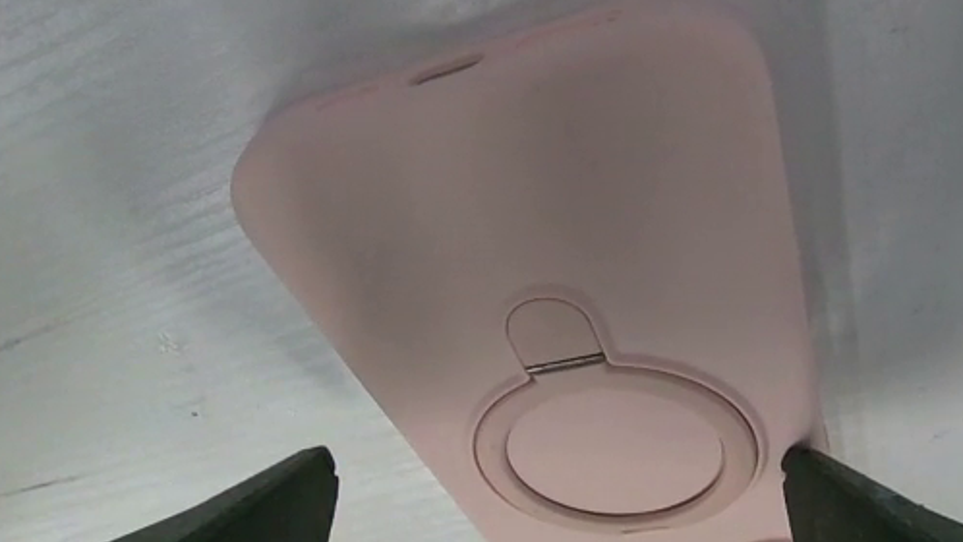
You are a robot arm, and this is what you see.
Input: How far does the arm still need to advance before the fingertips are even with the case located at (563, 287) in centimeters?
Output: 0.6
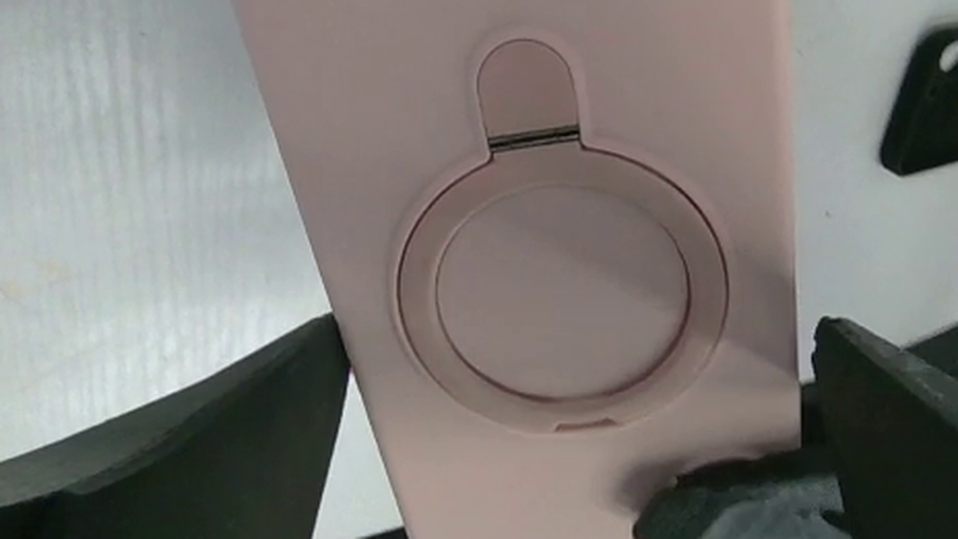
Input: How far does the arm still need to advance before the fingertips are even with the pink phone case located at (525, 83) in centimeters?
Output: 1.3
